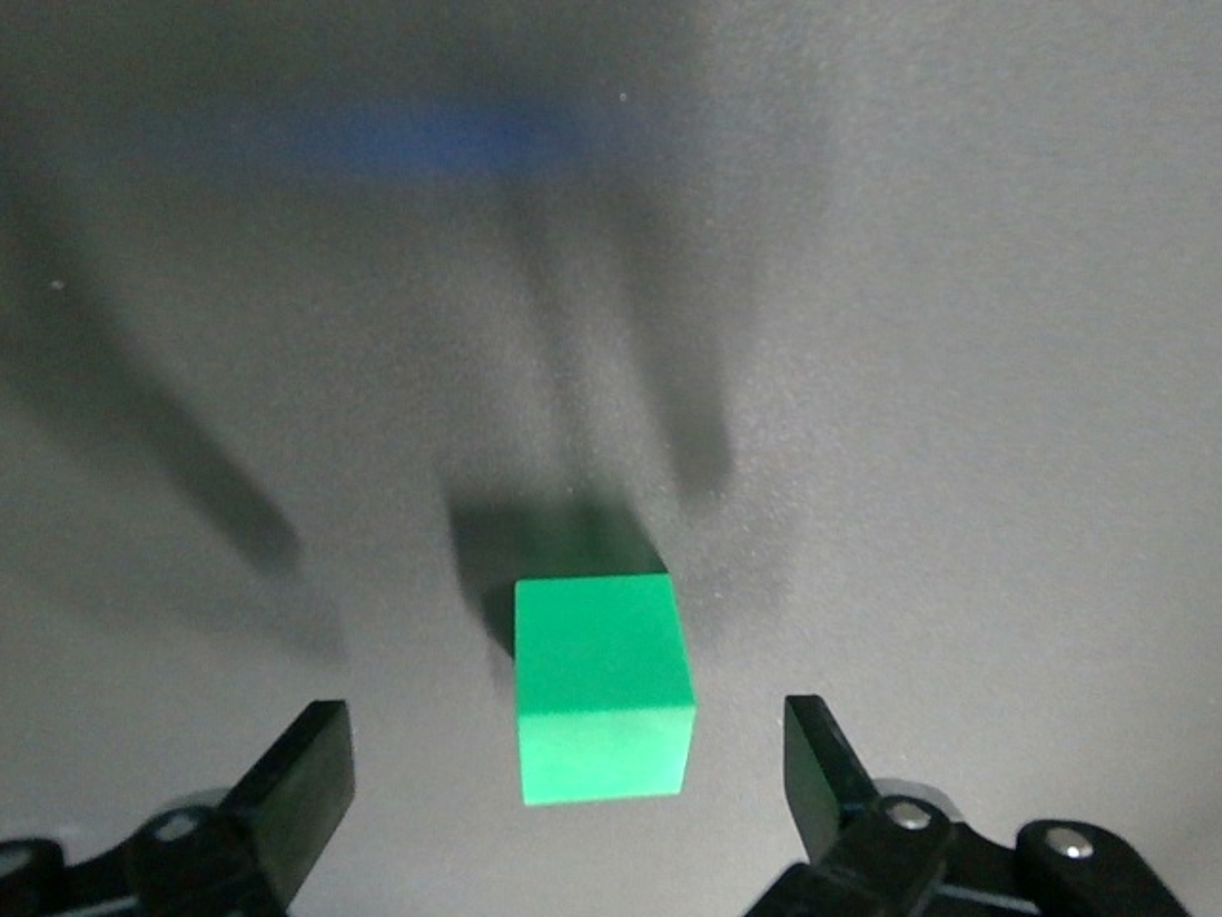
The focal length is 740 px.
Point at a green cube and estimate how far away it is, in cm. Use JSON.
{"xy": [598, 688], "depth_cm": 14.4}
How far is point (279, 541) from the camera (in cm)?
14.8
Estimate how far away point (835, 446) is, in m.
0.147
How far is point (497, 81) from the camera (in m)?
0.099
